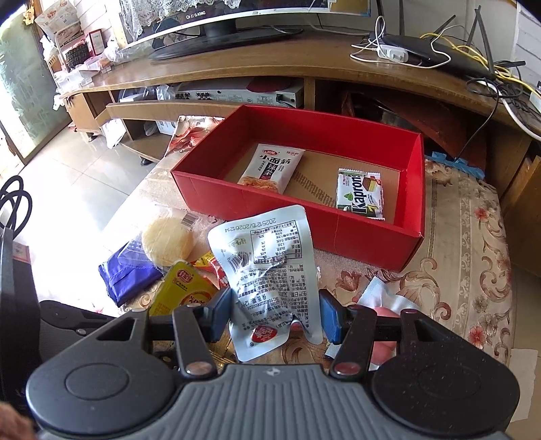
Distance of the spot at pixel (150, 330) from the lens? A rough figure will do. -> 3 inches
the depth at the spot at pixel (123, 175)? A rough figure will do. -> 35 inches
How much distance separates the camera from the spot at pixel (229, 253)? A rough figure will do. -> 6 inches
